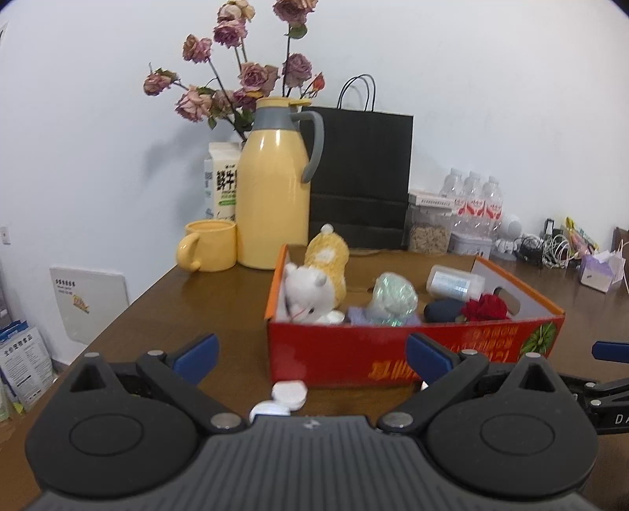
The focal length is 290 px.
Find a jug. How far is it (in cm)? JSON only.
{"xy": [276, 173], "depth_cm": 47.8}
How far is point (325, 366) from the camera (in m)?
0.234
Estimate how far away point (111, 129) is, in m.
0.675
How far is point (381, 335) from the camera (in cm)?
22.4
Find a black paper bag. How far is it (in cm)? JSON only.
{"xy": [359, 187], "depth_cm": 62.6}
